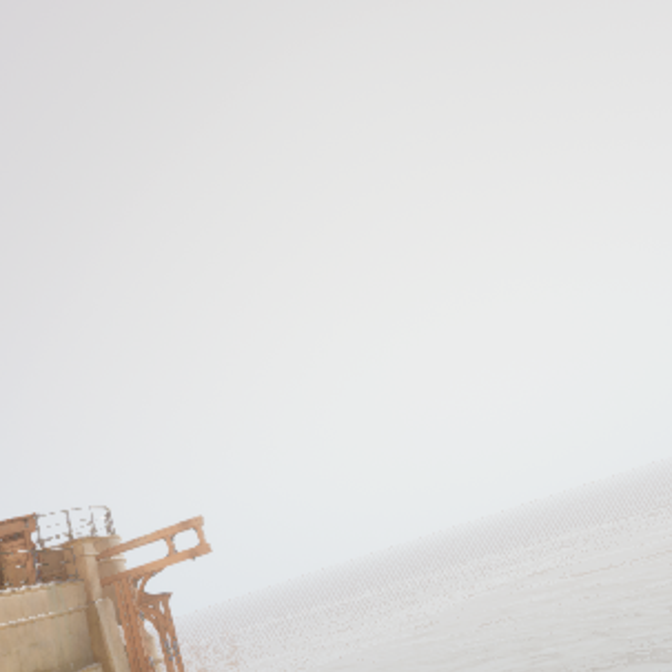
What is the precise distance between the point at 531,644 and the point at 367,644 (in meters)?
26.6

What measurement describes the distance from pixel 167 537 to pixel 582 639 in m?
28.1

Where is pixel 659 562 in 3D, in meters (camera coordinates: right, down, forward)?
(23.05, 16.08, 63.80)

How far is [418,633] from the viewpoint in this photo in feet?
216

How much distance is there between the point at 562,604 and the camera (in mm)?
57257

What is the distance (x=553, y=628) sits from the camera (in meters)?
48.5

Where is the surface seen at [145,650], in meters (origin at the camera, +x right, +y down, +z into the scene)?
(-5.77, 8.78, 21.38)

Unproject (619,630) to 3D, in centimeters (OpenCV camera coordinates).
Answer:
(1310, 1395, 4203)

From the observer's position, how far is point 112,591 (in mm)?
22360

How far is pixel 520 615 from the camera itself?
5814cm

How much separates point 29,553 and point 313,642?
71013 mm

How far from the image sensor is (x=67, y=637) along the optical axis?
19161 millimetres

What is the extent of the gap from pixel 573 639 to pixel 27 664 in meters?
33.1

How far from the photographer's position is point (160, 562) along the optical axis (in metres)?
21.8

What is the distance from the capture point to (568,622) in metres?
49.2

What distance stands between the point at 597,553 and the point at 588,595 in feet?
100

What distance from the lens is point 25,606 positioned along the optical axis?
57.8ft
